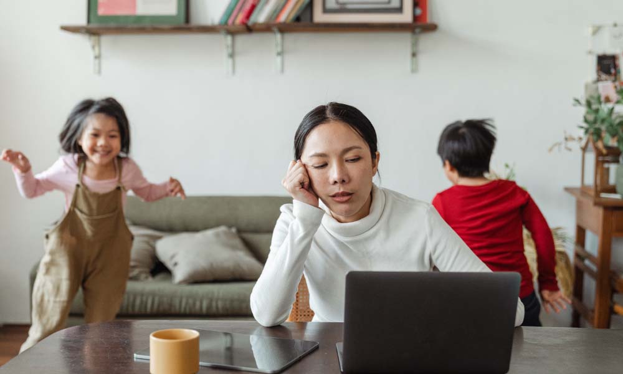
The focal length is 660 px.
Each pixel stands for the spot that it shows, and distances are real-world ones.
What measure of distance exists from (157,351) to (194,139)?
2.73 meters

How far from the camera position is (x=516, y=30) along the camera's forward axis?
11.5ft

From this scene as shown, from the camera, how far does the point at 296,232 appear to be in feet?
4.55

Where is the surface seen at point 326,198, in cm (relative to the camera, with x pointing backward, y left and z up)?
(-145, -3, -3)

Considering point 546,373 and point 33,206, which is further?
point 33,206

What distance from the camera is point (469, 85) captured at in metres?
3.54

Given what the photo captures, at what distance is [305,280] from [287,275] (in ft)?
0.62

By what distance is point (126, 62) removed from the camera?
3600mm

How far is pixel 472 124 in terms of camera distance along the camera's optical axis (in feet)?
7.38

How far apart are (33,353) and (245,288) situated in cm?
179

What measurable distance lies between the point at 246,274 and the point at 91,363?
196 cm

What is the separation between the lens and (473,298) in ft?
3.23

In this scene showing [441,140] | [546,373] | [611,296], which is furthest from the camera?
[611,296]

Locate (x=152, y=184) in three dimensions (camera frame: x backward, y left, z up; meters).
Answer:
(-2.76, 0.66, 0.01)

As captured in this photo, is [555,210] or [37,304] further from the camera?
[555,210]

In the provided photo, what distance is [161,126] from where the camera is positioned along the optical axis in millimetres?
3641

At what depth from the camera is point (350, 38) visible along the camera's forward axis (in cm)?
354

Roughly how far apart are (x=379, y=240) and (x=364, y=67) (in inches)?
86.8

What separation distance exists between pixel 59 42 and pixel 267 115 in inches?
46.9

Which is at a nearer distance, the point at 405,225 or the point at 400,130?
the point at 405,225

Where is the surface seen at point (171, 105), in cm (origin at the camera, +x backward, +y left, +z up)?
(-363, 77, 45)

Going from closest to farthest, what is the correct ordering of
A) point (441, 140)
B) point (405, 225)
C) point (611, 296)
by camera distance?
point (405, 225) < point (441, 140) < point (611, 296)

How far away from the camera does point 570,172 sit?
11.6 feet
